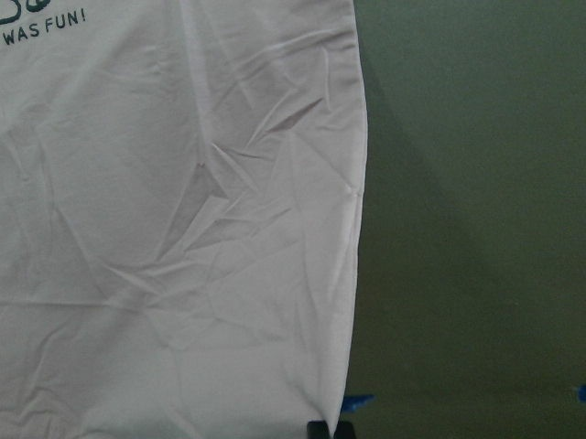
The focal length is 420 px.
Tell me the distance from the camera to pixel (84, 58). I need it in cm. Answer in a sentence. The camera is separated from pixel (84, 58) by 30.1 centimeters.
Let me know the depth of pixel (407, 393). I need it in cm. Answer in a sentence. Measured from the camera, pixel (407, 393) is 25.9 centimeters away.
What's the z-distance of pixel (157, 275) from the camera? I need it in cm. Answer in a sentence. The depth of pixel (157, 275) is 28.2 centimeters.
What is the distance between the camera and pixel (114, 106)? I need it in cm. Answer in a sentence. Measured from the camera, pixel (114, 106) is 29.6 centimeters away.
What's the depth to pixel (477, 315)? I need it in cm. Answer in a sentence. From where the picture was taken, pixel (477, 315) is about 25.2 centimeters away.
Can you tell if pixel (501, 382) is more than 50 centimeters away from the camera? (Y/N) N
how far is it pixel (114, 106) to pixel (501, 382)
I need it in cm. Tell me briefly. Straight-line distance, pixel (114, 106) to pixel (501, 382): 30.7 centimeters.
